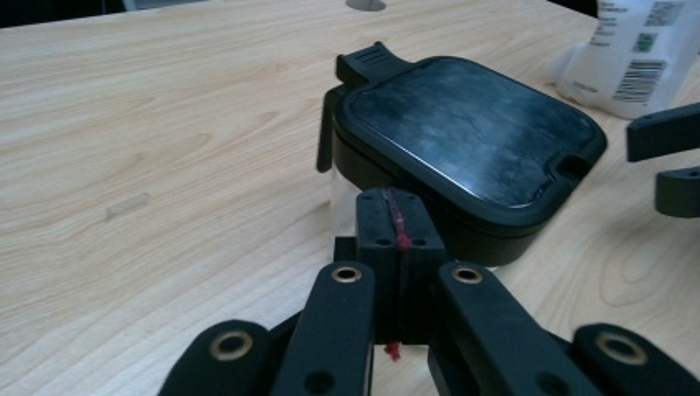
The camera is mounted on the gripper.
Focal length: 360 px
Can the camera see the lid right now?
Yep

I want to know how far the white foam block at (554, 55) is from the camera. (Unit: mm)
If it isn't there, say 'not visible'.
not visible

